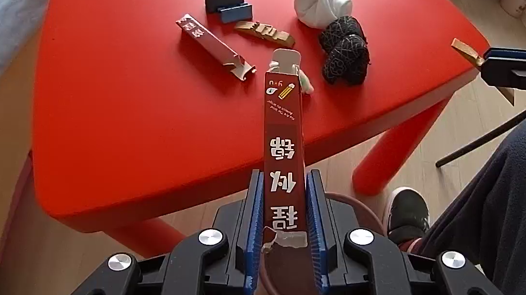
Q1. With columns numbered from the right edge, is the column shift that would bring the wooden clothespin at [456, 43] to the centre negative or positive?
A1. positive

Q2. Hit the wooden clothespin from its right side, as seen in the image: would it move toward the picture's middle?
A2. yes

